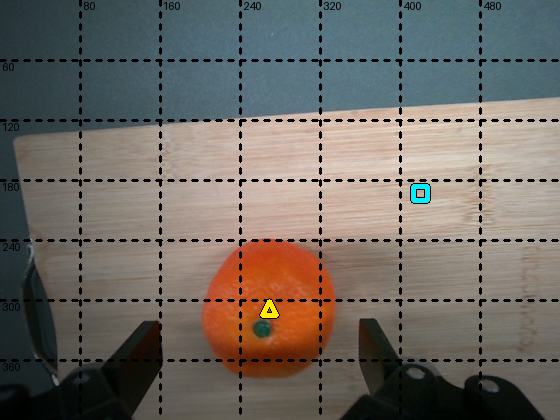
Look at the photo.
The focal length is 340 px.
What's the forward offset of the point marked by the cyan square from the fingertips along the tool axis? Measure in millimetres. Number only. 39
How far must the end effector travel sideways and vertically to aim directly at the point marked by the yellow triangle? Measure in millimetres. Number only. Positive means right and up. [4, 19]
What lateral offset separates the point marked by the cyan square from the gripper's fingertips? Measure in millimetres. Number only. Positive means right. 90
